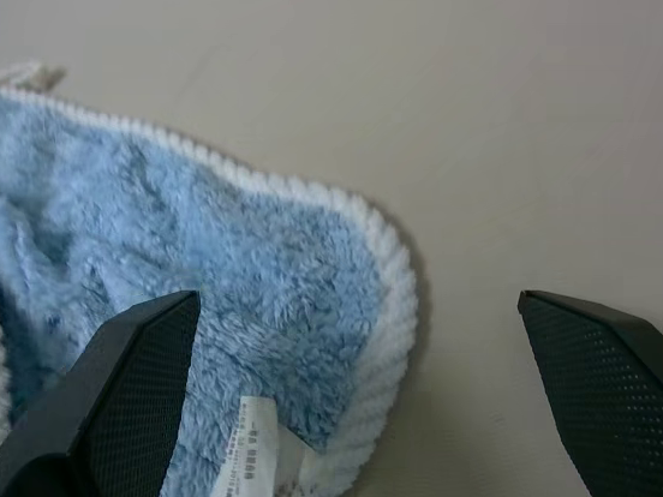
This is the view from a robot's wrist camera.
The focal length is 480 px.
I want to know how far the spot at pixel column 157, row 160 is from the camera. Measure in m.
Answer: 0.15 m
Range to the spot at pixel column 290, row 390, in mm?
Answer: 109 mm
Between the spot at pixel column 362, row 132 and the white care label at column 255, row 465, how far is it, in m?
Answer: 0.09 m
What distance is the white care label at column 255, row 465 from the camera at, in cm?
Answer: 10 cm
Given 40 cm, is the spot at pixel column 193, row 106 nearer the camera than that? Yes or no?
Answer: yes
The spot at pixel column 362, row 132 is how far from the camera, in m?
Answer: 0.14 m
